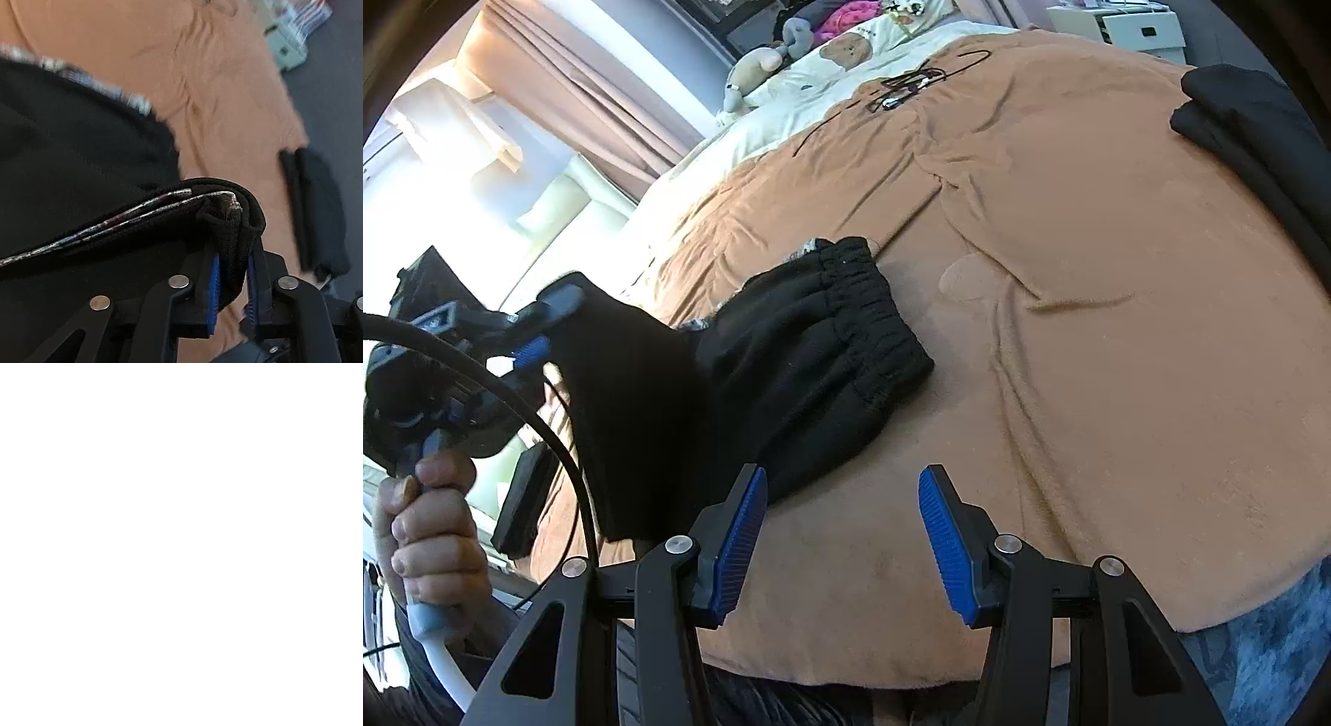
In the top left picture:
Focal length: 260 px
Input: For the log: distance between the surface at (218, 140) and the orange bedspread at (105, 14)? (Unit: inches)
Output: Somewhere around 11.1 inches.
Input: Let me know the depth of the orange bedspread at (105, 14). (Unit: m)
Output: 0.331 meters, roughly.
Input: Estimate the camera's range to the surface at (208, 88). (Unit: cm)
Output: The camera is 45.2 centimeters from the surface at (208, 88).
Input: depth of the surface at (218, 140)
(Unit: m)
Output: I'd estimate 0.426 meters.
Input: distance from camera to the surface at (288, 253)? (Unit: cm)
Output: Maybe 46.3 centimeters.
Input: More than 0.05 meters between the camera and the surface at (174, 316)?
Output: yes
